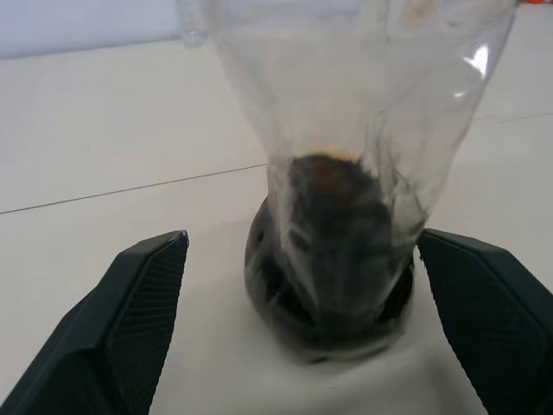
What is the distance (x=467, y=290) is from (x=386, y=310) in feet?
0.067

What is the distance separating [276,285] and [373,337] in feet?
0.097

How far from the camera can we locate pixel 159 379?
0.075m

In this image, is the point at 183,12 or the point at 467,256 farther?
the point at 183,12

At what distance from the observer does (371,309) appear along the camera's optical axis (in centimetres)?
8.1

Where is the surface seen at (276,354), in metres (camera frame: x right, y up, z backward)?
(0.000, -0.044, -0.101)

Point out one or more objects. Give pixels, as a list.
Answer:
- little drink (332, 242)
- bottle (346, 217)

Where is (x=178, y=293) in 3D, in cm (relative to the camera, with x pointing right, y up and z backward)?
(-2.6, -2.3, -9.1)

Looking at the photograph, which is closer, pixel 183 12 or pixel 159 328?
pixel 159 328

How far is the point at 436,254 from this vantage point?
0.293 ft

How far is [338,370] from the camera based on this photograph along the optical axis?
0.335 feet

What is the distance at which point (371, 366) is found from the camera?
101 millimetres

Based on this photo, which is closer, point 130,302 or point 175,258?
point 130,302

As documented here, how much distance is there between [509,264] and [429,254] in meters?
0.023

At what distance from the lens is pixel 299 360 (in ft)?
0.338

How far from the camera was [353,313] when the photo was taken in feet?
0.258

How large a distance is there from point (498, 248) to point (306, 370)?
0.204 ft

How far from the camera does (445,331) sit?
0.084 meters
